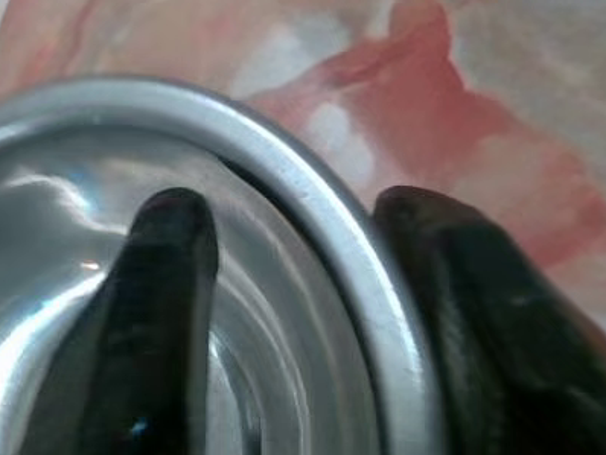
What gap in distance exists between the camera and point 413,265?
81 millimetres

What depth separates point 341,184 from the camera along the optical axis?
90mm

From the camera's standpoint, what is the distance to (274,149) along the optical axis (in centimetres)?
9.3

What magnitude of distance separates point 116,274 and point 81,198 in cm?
5.1

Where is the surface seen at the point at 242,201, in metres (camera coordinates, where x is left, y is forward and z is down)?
(0.010, 0.101, -0.004)

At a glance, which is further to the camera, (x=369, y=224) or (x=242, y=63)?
(x=242, y=63)

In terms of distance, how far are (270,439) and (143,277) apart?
0.208 ft

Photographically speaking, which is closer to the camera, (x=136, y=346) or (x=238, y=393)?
(x=136, y=346)

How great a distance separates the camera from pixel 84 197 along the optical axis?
0.392 feet

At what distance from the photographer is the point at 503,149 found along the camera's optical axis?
0.141 m

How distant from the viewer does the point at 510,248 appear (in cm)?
7.8

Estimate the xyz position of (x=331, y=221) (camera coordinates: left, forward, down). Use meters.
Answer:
(-0.004, 0.084, -0.001)

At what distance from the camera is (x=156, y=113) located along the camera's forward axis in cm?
10.1

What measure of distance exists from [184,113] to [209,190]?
0.049ft

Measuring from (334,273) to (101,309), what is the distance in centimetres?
3.0

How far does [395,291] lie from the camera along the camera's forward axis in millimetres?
78

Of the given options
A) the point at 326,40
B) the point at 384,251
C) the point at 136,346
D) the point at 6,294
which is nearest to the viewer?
the point at 136,346
